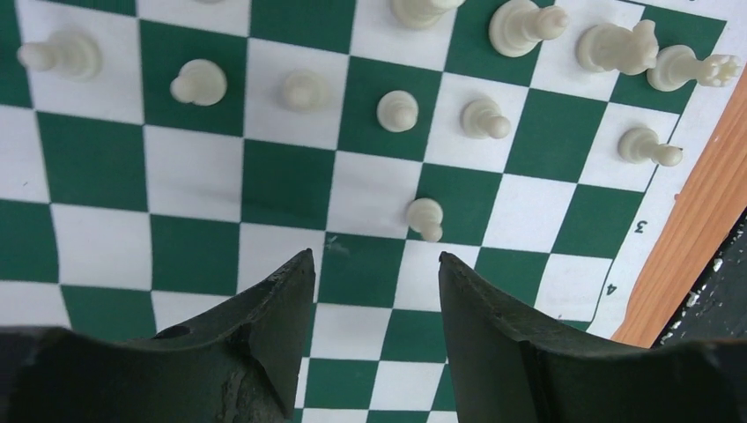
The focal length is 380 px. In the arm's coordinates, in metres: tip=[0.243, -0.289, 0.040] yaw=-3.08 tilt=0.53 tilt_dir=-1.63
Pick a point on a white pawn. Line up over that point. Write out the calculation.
White pawn: pixel (198, 85)
Spot straight below the gripper: (372, 233)
Error right in the image: about -0.062 m
Error up in the image: about 0.063 m
Image right, in the arm's axes = (cos(yaw), sin(yaw)) = (cos(-3.08), sin(-3.08)) = (-0.998, -0.062)
Image up, in the arm's axes = (-sin(yaw), cos(yaw)) = (0.062, -0.998)
Move = error right * image right + error up * image up = -0.062 * (-0.998, -0.062) + 0.063 * (0.062, -0.998) = (0.066, -0.059) m
Goal = tip + move = (0.243, -0.289) + (0.066, -0.059) = (0.309, -0.348) m
Length of the move = sqrt(0.066^2 + (-0.059)^2) = 0.089 m
Lined up to begin with (within 0.02 m)? 0.089 >= 0.02, so no
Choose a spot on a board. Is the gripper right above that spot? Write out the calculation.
Board: pixel (166, 194)
Spot straight below the gripper: (372, 233)
Error right in the image: about -0.085 m
Error up in the image: about 0.020 m
Image right, in the arm's axes = (cos(yaw), sin(yaw)) = (cos(-3.08), sin(-3.08)) = (-0.998, -0.062)
Image up, in the arm's axes = (-sin(yaw), cos(yaw)) = (0.062, -0.998)
Move = error right * image right + error up * image up = -0.085 * (-0.998, -0.062) + 0.020 * (0.062, -0.998) = (0.086, -0.015) m
Goal = tip + move = (0.243, -0.289) + (0.086, -0.015) = (0.329, -0.304) m
Length of the move = sqrt(0.086^2 + (-0.015)^2) = 0.087 m
Lined up (within 0.02 m)? 0.087 >= 0.02, so no
